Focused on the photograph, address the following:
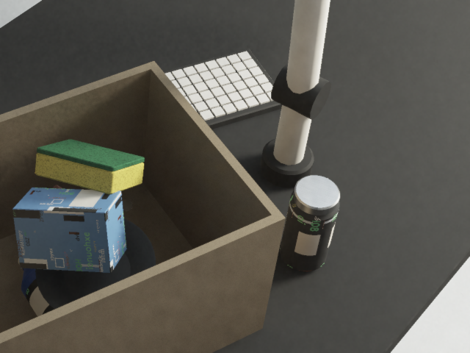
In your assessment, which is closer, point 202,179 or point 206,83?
point 202,179

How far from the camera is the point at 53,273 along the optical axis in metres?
1.466

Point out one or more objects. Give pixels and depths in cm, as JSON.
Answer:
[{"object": "box", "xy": [70, 229], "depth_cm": 139.0}]

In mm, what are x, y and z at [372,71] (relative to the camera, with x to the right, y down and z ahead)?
(219, -166, 1919)

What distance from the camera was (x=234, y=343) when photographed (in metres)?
1.540

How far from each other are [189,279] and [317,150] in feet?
1.564

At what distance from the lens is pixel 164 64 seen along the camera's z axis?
1.880 meters

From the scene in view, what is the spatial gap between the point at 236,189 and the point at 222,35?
21.31 inches

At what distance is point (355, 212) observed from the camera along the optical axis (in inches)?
67.42

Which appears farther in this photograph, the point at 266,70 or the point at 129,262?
the point at 266,70

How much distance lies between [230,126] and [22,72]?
1.080 ft

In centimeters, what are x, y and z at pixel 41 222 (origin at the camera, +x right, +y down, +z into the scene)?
(-22.3, 5.3, 139.4)

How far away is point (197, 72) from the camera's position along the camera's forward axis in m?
1.854

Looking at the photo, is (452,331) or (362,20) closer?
(362,20)

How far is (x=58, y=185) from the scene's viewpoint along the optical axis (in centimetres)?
156.7

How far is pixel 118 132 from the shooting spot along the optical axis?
159.7cm

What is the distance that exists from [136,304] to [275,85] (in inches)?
16.35

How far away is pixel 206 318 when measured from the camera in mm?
1457
